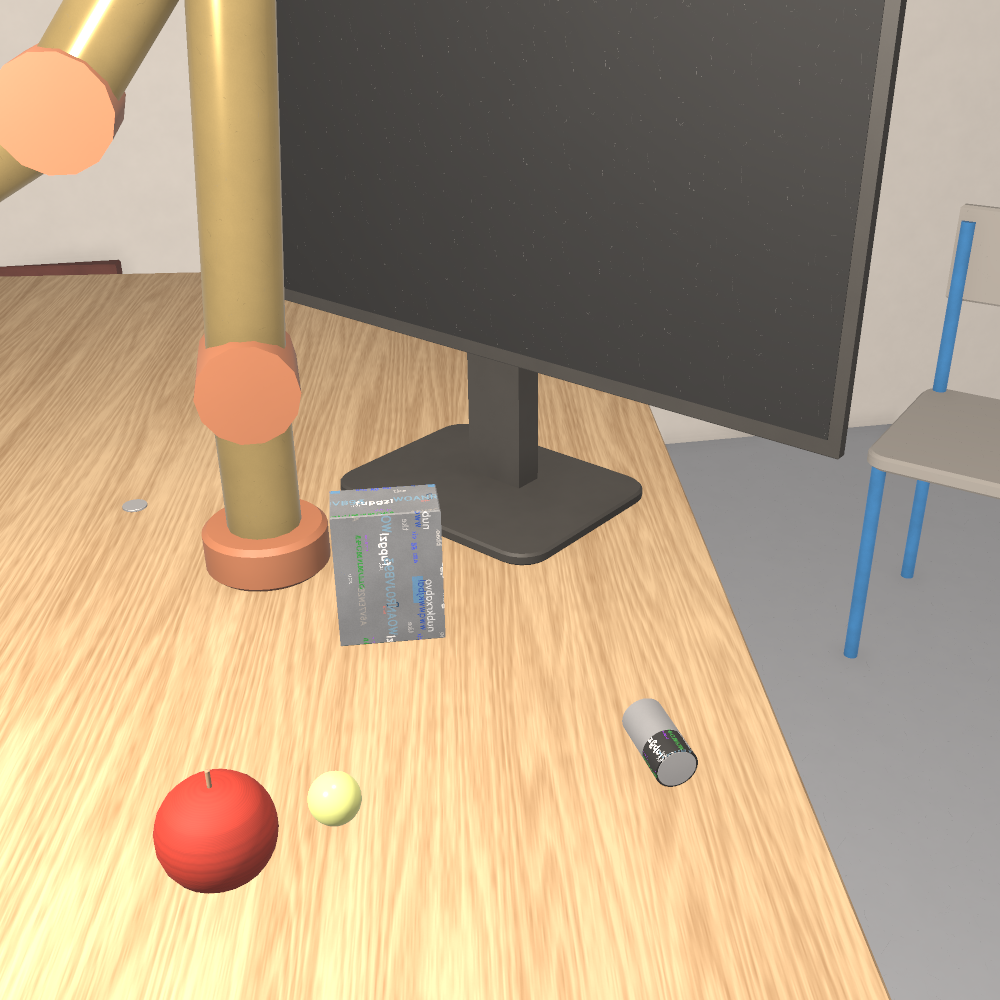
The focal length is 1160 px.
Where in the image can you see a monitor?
(589,220)

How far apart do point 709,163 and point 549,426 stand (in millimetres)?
409

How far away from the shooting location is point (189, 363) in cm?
127.3

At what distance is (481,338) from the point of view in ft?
3.026

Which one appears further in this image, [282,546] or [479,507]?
[479,507]

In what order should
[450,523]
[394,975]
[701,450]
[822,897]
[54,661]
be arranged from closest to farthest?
[394,975] → [822,897] → [54,661] → [450,523] → [701,450]

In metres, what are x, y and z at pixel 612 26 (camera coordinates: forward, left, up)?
(0.746, -0.072, 0.305)

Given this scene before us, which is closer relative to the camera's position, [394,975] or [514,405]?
[394,975]

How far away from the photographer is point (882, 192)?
3.114m

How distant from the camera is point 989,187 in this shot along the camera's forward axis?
316.5cm

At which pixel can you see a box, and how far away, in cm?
(387, 564), 75.9 cm

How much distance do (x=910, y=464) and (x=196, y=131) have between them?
1718mm

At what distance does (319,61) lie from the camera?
0.929 metres

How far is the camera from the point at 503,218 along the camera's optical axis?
86.3 centimetres

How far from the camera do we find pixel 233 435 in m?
0.793

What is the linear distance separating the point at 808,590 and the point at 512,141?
1.975 m

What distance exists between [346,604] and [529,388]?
10.49 inches

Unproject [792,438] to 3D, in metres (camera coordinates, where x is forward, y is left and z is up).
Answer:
(0.769, -0.194, 0.041)

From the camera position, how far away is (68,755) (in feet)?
2.251
